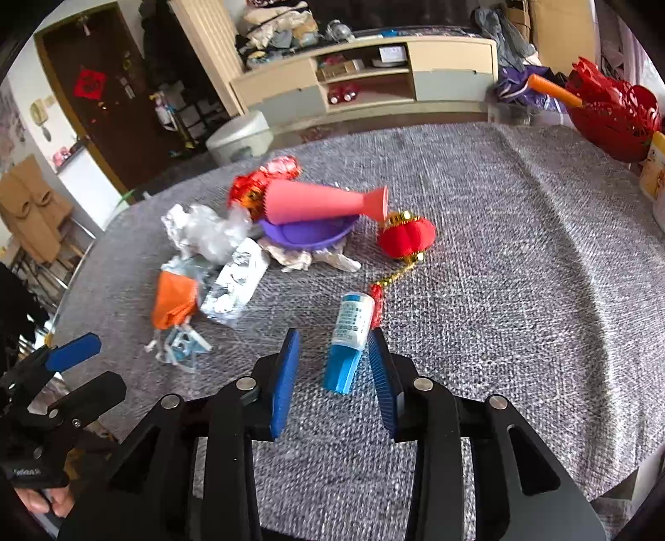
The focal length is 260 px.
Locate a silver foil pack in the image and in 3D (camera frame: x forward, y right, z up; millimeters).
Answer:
[236,283], at (167, -65, -7)

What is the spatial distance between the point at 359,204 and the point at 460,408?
0.462ft

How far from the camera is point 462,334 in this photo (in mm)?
130

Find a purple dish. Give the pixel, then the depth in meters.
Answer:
[307, 233], 0.186 meters

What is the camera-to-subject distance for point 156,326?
15.3 cm

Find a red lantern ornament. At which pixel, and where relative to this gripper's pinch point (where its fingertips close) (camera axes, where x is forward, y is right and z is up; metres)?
(405,239), offset (0.018, 0.042, 0.057)

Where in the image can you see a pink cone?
(324, 203)

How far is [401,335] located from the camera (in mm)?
141

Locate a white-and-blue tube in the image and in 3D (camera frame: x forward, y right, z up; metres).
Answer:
(349,333), at (0.133, 0.009, -0.031)

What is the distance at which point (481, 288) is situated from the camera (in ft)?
0.467

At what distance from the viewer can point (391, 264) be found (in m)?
0.171

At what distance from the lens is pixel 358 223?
0.203 meters

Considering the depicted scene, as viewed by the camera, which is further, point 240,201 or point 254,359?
point 240,201

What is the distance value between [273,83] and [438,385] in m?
1.531

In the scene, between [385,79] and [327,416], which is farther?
[385,79]

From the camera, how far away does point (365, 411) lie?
0.121m

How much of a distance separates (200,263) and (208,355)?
76mm

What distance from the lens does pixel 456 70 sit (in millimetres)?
872

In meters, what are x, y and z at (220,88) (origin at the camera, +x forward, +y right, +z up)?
(1.070, -0.634, 1.057)

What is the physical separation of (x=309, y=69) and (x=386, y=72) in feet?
1.320

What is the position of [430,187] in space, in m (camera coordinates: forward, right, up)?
(0.207, 0.088, 0.077)

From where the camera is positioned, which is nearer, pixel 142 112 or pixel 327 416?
pixel 327 416
